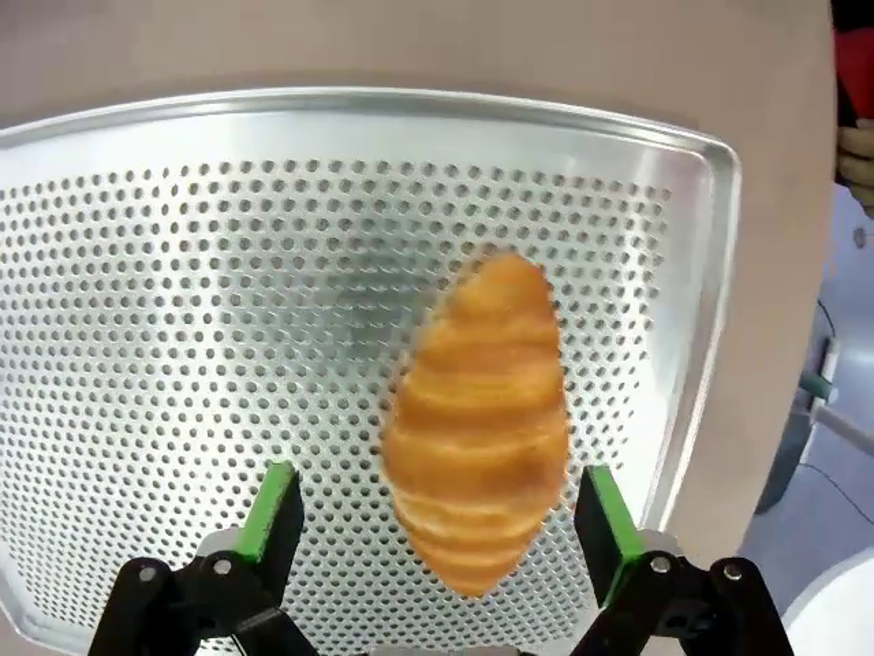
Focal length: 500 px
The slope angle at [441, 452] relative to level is 35 degrees.
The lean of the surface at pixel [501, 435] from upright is 68 degrees.
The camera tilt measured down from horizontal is 72 degrees.
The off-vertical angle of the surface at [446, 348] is 36 degrees.
